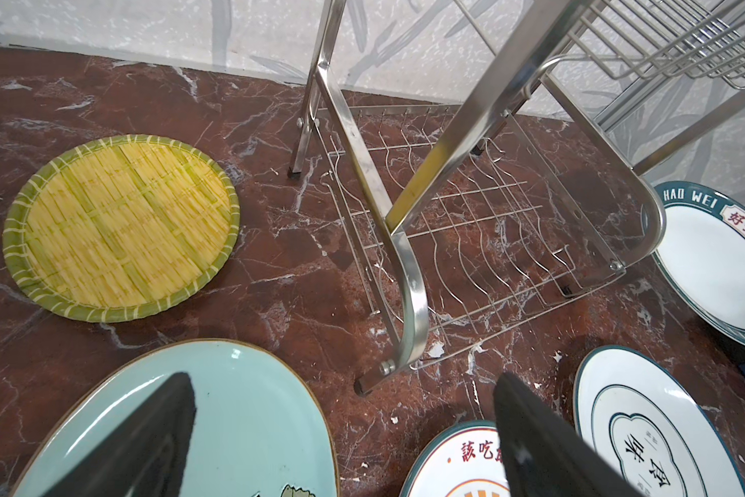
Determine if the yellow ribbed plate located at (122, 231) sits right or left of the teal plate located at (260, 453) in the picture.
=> left
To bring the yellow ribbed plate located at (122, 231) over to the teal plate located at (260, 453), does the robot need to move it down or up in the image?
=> down
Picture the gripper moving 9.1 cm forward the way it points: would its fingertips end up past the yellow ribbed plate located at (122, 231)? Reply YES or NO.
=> NO
